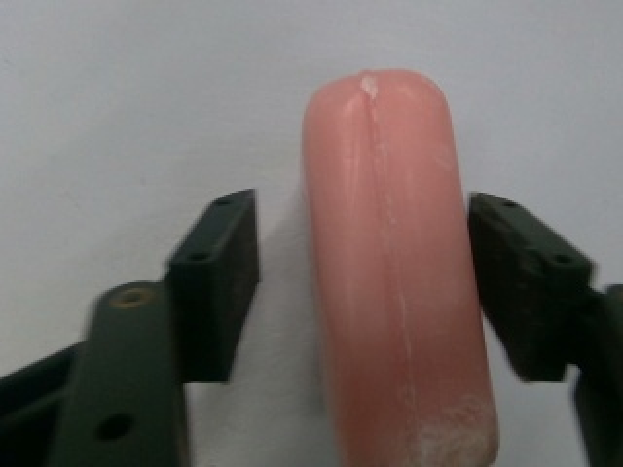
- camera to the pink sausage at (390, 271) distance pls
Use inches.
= 2.9
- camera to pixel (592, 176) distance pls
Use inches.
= 5.2
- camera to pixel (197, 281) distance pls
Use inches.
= 2.9
